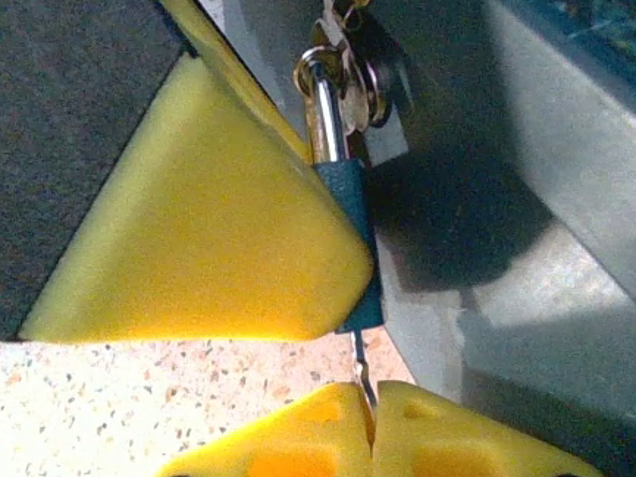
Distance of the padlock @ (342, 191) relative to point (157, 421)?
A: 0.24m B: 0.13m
B

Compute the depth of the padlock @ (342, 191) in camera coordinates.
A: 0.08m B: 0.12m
A

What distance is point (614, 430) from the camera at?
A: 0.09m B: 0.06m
B

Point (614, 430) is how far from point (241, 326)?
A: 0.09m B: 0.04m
B

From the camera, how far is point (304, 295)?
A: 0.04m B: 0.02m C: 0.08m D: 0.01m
C

